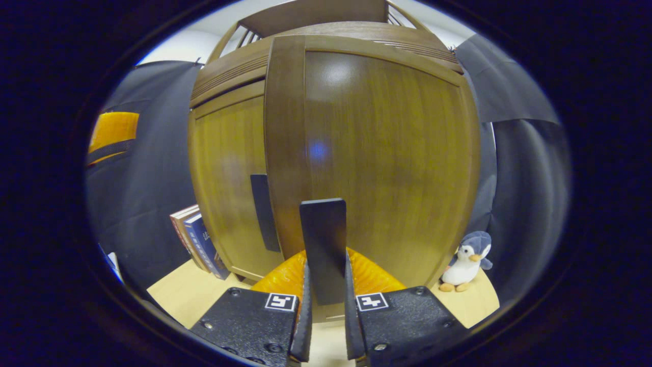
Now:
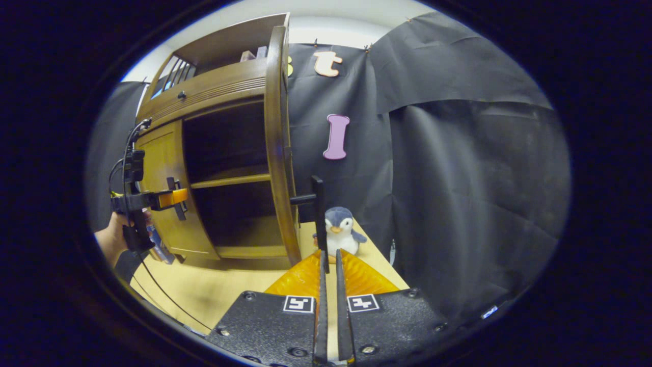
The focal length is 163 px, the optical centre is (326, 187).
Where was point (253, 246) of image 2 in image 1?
hidden
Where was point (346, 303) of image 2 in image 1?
on the gripper
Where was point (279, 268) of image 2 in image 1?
hidden
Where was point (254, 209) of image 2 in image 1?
hidden
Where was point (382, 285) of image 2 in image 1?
on the gripper
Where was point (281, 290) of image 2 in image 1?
on the gripper
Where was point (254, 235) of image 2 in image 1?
hidden
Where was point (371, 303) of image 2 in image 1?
on the gripper
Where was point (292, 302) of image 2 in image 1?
on the gripper
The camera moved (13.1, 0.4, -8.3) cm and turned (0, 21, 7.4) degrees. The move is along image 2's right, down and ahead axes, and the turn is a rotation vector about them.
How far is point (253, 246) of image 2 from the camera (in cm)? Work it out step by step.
In image 1: hidden, so can't triangulate
Depth ~ 55.3 cm
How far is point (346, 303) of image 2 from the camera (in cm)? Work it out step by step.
In image 1: it moves with the camera, so can't triangulate
Depth ~ 6.2 cm
